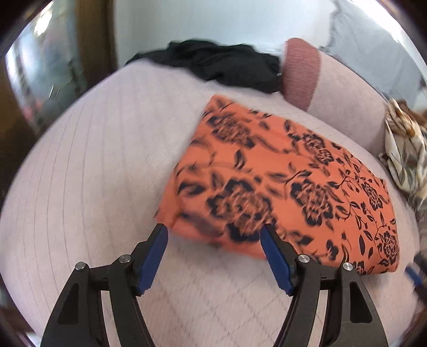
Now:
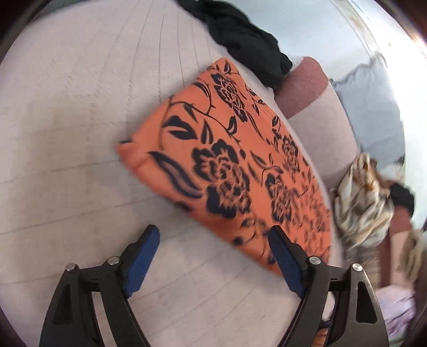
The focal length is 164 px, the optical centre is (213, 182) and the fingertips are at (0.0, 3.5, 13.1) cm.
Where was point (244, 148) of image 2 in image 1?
[258, 172]
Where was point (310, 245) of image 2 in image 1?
[367, 229]
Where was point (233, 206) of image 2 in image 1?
[255, 231]
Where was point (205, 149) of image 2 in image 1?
[217, 195]
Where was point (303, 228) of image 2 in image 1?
[353, 216]
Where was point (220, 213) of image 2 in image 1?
[245, 240]
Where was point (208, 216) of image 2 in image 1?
[236, 245]
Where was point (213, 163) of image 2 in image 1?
[227, 204]
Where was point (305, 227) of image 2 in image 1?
[356, 213]
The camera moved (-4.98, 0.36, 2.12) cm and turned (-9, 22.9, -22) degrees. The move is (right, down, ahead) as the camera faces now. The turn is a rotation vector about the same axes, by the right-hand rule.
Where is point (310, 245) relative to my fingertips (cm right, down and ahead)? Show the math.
In image 1: (367, 229)
Lens distortion: too large to triangulate
Depth ≈ 25.8 cm
Right of the camera ≈ 18.6 cm
Down from the camera ≈ 11.9 cm
From the fingertips = (right, down, depth) − fingertips = (18.6, 11.9, 25.8) − (0.0, 3.5, 13.1) = (18.6, 8.4, 12.7) cm
Would the fingertips close on that exact spot? no
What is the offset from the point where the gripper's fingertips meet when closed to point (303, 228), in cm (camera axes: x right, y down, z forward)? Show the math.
In image 1: (353, 216)
Lens distortion: too large to triangulate
Depth ≈ 25.2 cm
Right of the camera ≈ 16.1 cm
Down from the camera ≈ 8.2 cm
From the fingertips = (right, down, depth) − fingertips = (16.1, 8.2, 25.2) − (0.0, 3.5, 13.1) = (16.1, 4.7, 12.1) cm
Would the fingertips close on that exact spot? no
